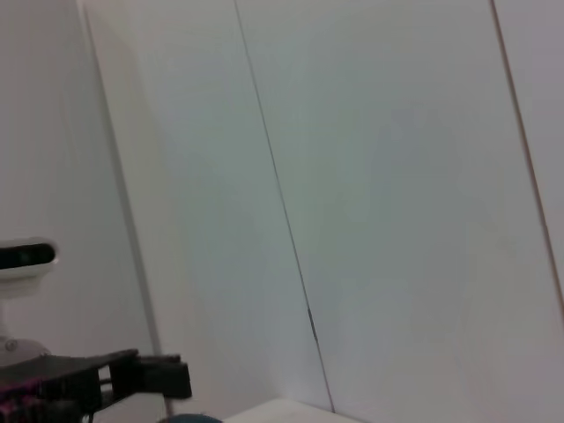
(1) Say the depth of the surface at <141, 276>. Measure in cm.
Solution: 138.9 cm
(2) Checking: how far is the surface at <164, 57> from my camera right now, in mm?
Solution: 950 mm
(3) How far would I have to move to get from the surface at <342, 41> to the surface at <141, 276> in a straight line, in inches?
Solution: 39.1 in
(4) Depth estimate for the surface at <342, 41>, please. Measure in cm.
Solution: 56.7 cm
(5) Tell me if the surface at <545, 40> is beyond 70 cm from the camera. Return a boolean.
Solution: False
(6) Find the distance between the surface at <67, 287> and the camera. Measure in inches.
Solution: 53.6 in
